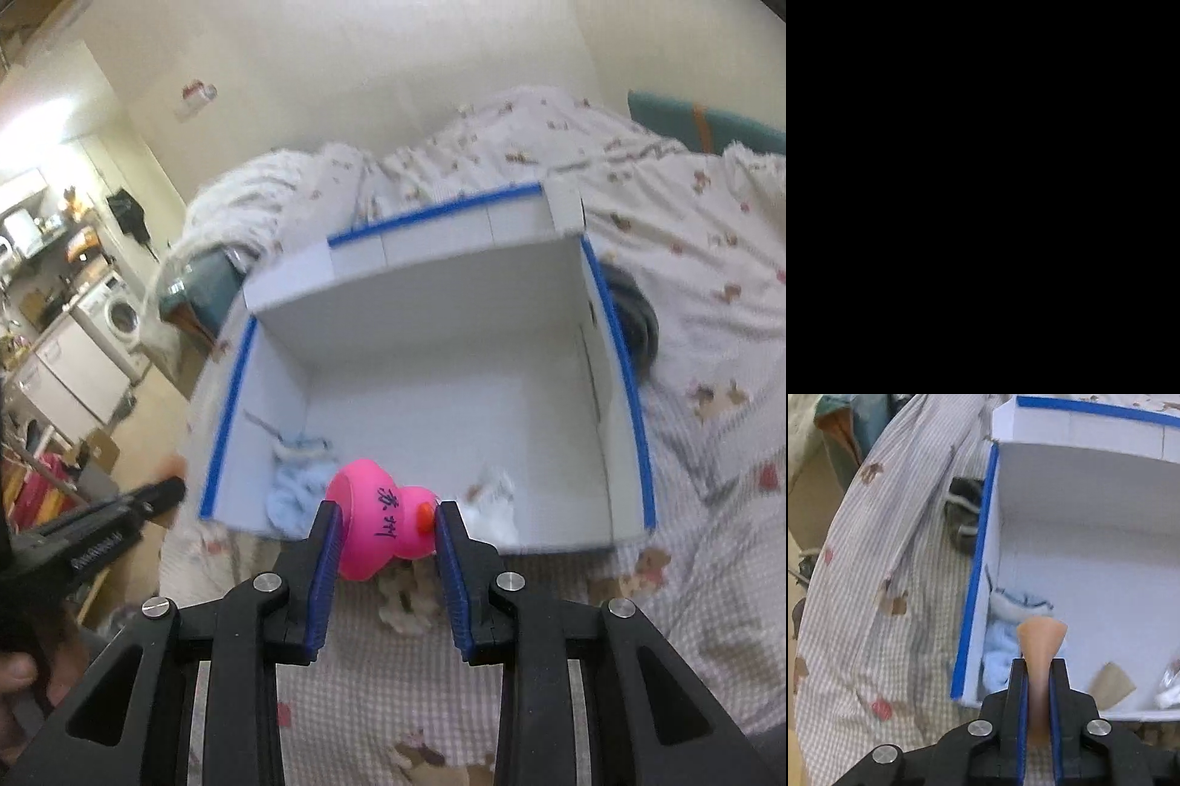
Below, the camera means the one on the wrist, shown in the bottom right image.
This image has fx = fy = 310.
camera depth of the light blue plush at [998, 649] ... 28.0 cm
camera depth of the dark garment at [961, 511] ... 42.5 cm
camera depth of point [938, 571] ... 39.4 cm
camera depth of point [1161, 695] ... 25.4 cm
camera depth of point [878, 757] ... 6.9 cm
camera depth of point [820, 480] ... 66.9 cm
